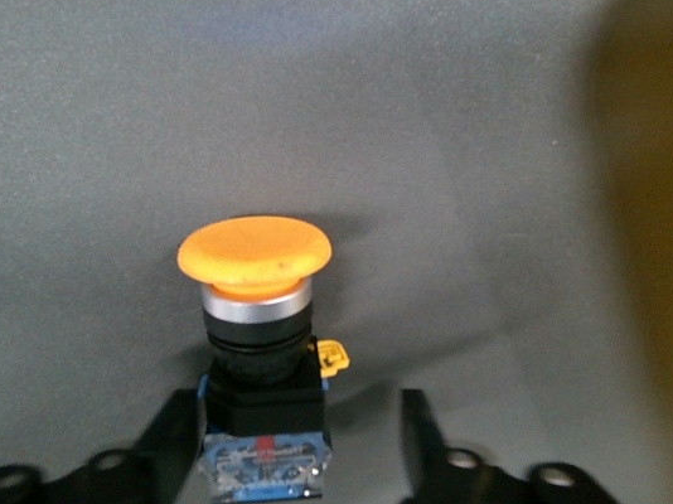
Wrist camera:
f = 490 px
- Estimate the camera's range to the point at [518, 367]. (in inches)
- roughly 6.7 in
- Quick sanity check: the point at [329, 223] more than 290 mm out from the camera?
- nope
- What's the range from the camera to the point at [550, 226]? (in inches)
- roughly 6.1 in
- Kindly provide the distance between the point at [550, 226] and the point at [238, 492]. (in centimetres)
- roughly 12.3 cm
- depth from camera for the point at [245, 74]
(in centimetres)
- roughly 13.0 cm
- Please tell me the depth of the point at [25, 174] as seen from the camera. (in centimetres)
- roughly 13.0 cm
